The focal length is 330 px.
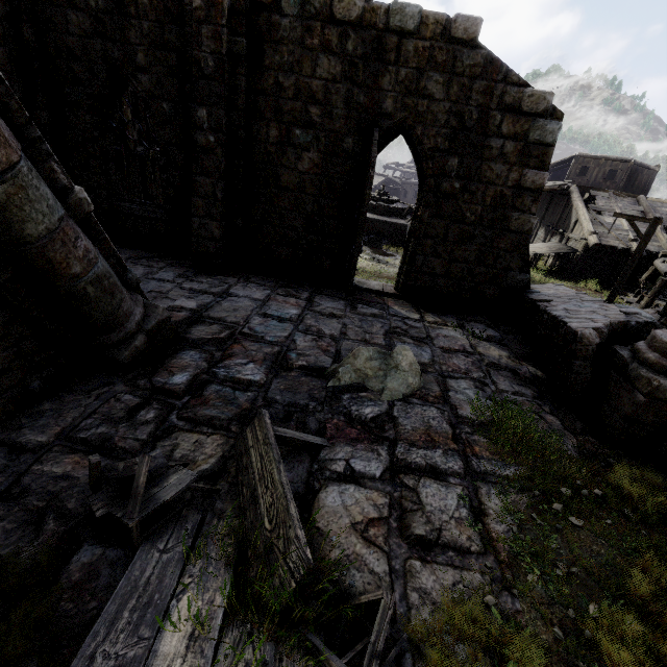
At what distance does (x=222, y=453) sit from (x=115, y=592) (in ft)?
5.43

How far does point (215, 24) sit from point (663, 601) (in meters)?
10.8

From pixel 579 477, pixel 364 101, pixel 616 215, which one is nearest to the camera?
pixel 579 477

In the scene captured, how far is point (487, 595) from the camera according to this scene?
9.75ft

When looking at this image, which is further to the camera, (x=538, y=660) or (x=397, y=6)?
(x=397, y=6)

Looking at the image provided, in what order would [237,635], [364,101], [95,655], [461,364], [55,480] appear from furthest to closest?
[364,101], [461,364], [55,480], [237,635], [95,655]

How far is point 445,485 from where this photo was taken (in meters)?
3.94

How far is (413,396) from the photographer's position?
17.5ft

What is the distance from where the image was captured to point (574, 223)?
2364cm

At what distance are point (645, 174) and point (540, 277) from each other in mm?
23918

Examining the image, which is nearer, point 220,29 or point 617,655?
point 617,655

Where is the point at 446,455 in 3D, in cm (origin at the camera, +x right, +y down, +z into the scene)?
(147, 159, 434)

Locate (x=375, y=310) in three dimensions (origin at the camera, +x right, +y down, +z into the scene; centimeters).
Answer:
(105, -58, 830)

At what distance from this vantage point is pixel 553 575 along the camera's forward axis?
10.3ft

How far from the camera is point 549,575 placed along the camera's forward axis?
10.3 feet

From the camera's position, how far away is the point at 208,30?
6820 mm

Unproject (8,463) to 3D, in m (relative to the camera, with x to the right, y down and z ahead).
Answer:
(-3.26, 1.30, 3.35)

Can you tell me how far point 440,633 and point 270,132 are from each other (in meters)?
9.17

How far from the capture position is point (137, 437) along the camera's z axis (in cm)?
386

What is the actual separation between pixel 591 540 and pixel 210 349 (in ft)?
18.1

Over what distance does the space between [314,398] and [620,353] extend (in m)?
4.76

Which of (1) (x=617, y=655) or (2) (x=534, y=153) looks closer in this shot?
(1) (x=617, y=655)

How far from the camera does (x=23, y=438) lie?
11.9 feet
